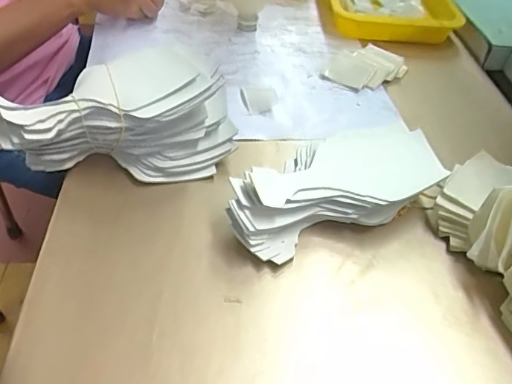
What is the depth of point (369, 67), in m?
0.610
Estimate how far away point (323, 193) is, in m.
0.419
